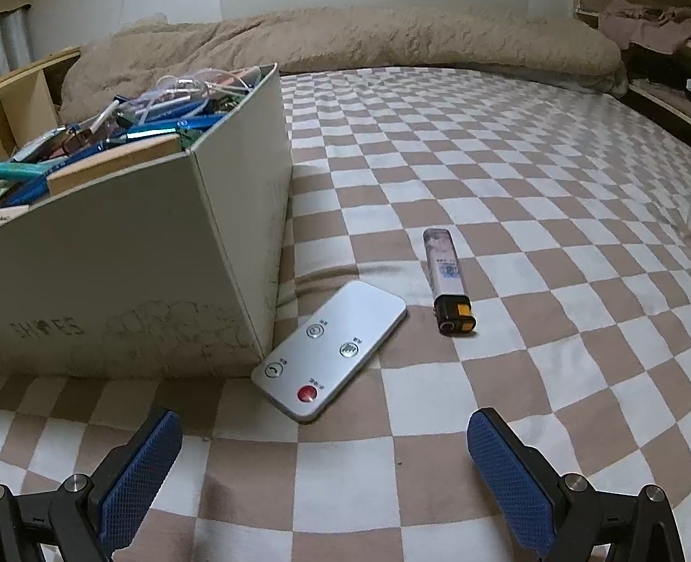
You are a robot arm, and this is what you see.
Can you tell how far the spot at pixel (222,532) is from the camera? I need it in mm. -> approximately 94 mm
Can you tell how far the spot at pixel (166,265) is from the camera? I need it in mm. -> approximately 109 mm
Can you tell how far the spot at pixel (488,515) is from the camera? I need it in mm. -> approximately 94 mm
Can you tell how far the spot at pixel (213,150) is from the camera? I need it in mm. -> approximately 99 mm
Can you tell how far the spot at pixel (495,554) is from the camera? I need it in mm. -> approximately 82 mm
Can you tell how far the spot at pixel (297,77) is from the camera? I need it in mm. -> approximately 734 mm
